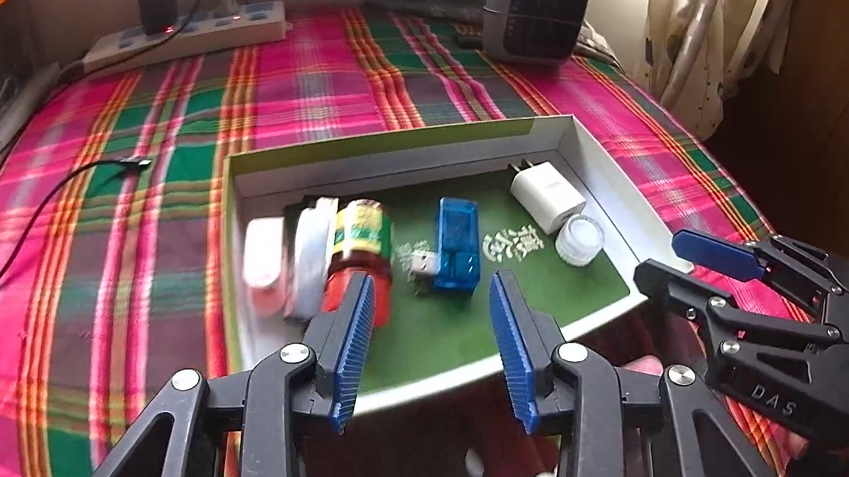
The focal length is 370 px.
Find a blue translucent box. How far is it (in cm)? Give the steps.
Location: (458, 243)
Opposite edges: (436, 244), (479, 247)
Apparent span = √((479 − 436)² + (247 − 244)²) = 43 px
Actual span ≈ 2.3 cm
Depth = focal length × actual span / apparent span = 370 × 2.3 / 43 = 19.8 cm
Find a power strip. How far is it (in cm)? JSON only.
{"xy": [187, 36], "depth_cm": 31.8}
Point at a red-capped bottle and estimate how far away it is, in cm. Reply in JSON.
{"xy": [364, 240], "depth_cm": 16.7}
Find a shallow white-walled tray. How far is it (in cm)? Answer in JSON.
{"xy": [605, 161], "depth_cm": 24.1}
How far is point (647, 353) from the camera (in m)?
0.175
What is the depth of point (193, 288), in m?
0.164
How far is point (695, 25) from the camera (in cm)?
43.5
